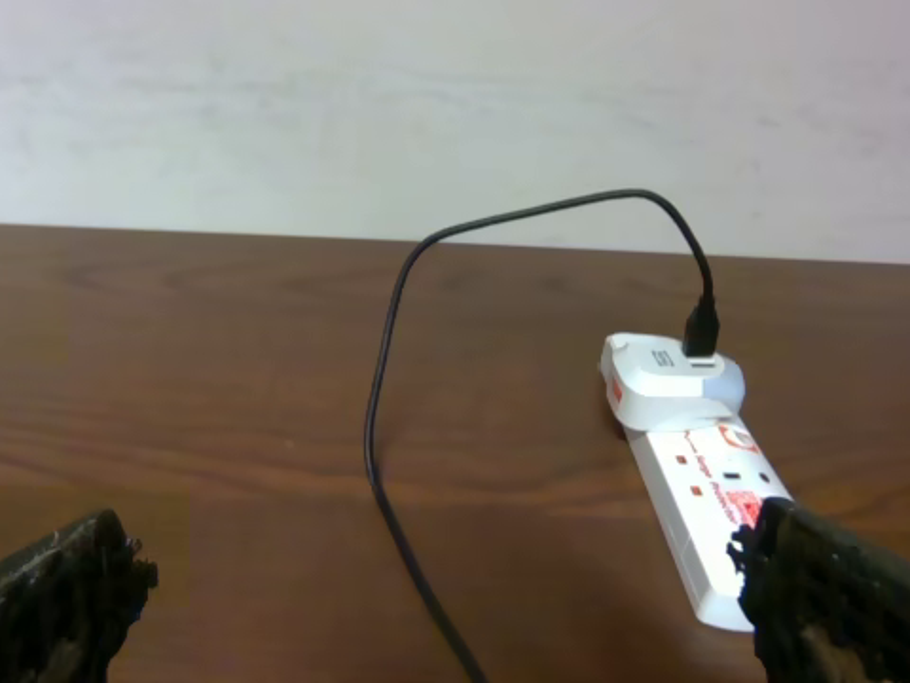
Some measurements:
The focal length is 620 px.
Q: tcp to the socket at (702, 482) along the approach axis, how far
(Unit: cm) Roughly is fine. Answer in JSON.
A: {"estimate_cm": 17}
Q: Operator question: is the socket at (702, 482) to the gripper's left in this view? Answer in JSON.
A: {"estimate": false}
